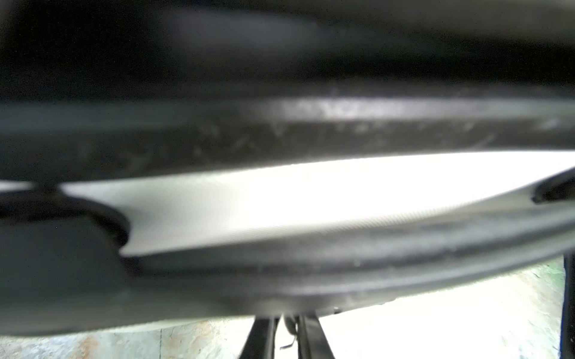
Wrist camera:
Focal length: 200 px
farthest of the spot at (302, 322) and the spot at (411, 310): The spot at (411, 310).
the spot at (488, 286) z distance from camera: 0.22 meters.
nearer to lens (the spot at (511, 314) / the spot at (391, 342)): The spot at (391, 342).
